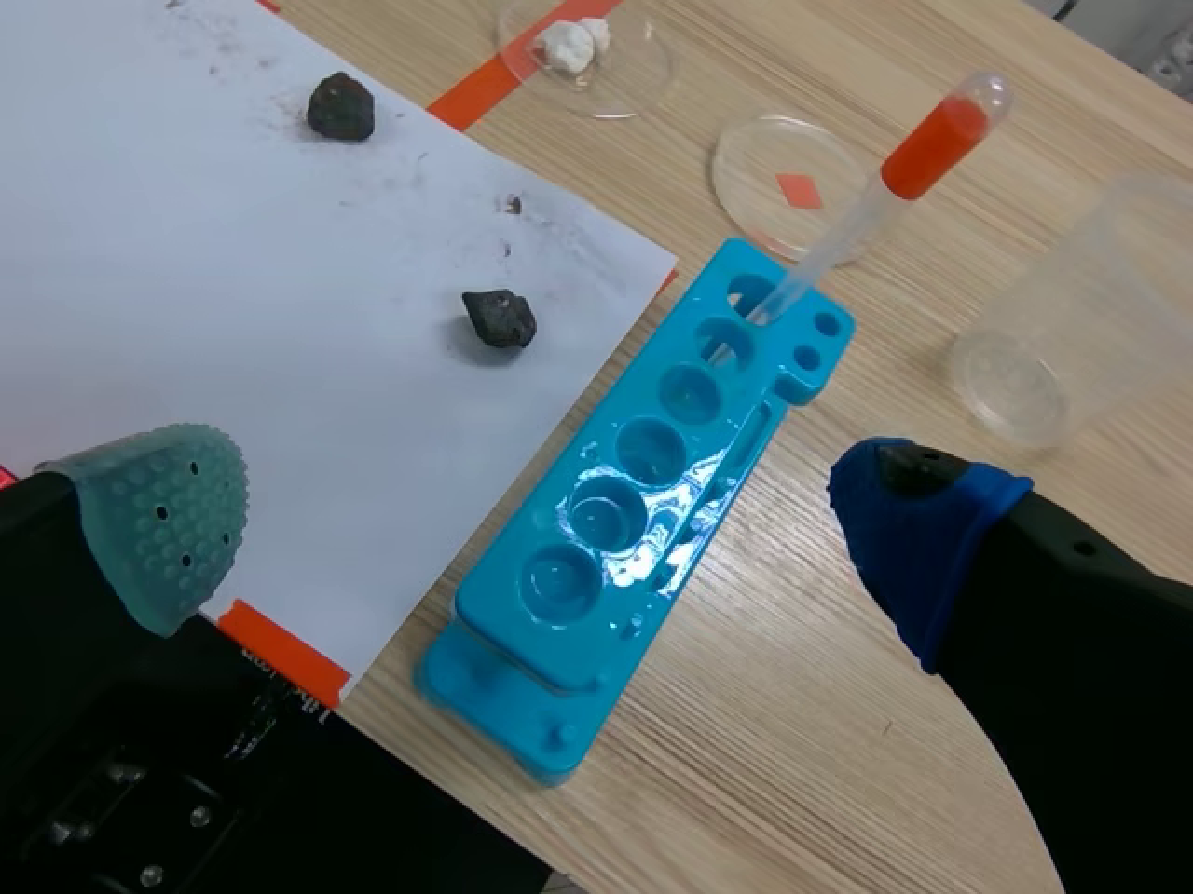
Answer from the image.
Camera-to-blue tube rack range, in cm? 17.3
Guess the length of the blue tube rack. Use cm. 16.7
